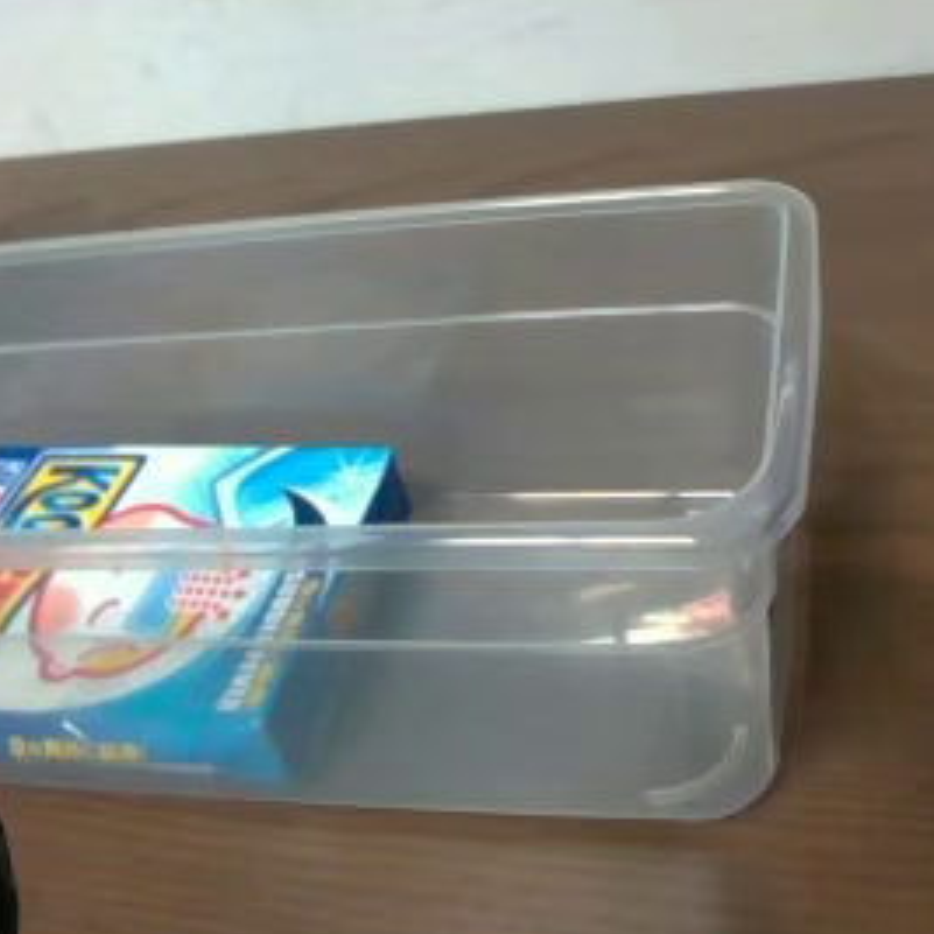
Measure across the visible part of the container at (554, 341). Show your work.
Actual size ≈ 15.6 cm
Edge pixels: (139, 232), (139, 788)
Apparent size = 788 - 232 = 556 px
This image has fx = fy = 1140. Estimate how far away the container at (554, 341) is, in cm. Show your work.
Depth = focal length * actual size / apparent size = 1140 * 15.6 / 556 = 32.0 cm
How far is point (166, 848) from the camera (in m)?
0.281
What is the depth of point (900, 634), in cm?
28.9
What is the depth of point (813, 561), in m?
0.315
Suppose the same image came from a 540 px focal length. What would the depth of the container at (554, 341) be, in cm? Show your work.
Depth = focal length * actual size / apparent size = 540 * 15.6 / 556 = 15.2 cm
